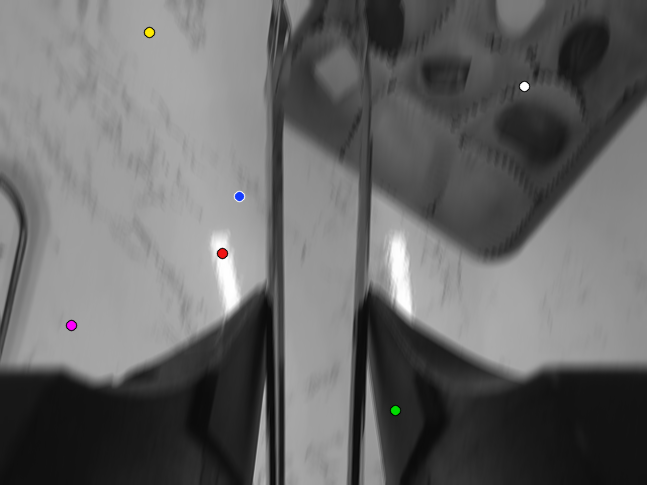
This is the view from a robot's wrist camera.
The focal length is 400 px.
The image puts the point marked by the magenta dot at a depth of 0.33 m.
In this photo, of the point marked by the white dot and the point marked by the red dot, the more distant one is the point marked by the red dot.
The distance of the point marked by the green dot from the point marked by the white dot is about 0.23 m.
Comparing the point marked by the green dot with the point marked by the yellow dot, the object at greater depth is the point marked by the yellow dot.
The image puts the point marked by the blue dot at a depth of 0.30 m.
